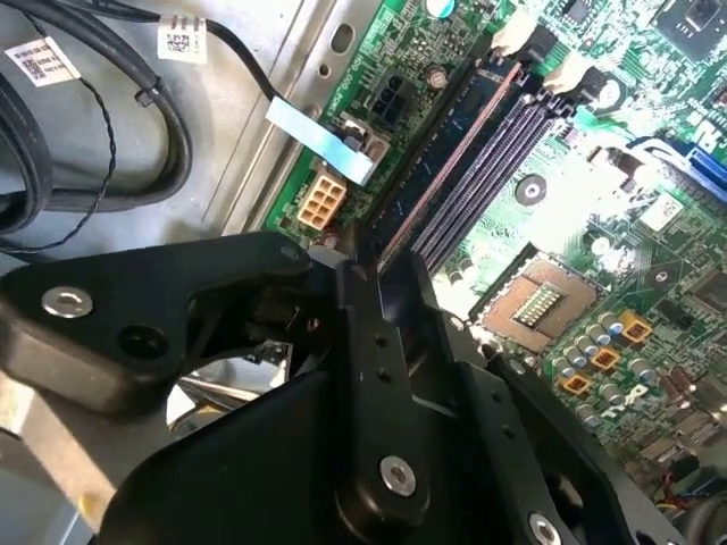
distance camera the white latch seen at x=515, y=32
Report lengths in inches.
I'd say 5in.
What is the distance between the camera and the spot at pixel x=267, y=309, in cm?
About 10cm from the camera.
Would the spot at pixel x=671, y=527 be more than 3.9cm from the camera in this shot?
yes
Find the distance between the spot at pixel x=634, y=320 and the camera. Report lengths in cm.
The depth is 19cm.
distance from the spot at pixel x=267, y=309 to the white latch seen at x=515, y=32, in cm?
My estimate is 10cm.
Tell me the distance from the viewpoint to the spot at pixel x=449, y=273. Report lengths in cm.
Looks like 18cm.
